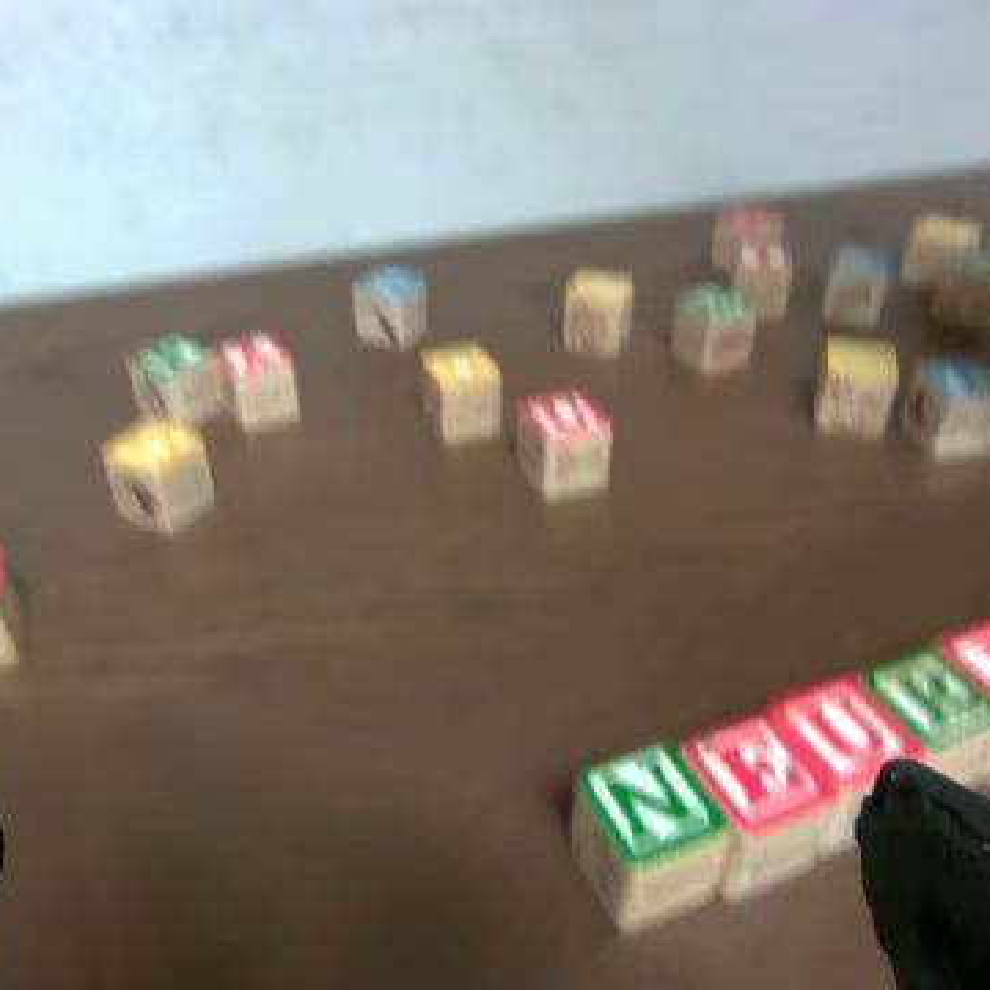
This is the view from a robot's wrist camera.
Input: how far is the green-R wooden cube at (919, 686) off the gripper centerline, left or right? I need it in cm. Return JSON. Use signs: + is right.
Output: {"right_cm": 14.1}
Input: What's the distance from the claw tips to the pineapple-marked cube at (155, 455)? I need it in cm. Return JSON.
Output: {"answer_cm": 28.6}
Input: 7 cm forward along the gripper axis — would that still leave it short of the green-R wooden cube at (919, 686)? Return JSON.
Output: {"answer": true}
